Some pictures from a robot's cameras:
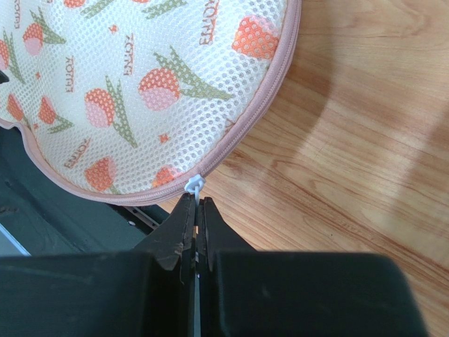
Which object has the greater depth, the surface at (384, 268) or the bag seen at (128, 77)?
the bag seen at (128, 77)
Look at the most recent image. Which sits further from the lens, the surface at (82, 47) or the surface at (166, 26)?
the surface at (82, 47)
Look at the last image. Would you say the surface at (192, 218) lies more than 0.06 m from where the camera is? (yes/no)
yes
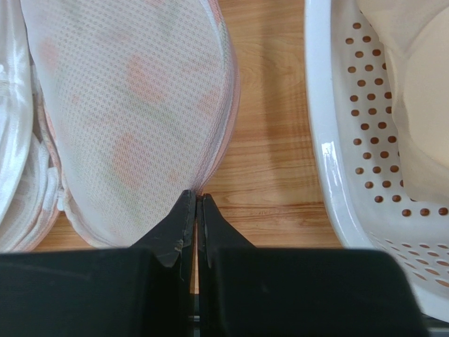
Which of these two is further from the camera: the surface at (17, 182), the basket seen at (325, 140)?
the surface at (17, 182)
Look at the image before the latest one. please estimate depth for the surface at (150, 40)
0.154 m
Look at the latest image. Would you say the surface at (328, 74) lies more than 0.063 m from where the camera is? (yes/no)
yes
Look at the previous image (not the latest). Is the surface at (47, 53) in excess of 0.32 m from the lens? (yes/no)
no
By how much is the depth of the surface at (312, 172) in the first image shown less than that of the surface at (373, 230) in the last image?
0.045 m
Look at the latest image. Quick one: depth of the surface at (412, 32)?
0.173 m
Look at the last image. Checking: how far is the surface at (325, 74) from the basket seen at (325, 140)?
0.032 m
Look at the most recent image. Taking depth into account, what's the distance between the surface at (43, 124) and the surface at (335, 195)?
0.221 m
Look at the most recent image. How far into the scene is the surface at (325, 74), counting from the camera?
0.147 m
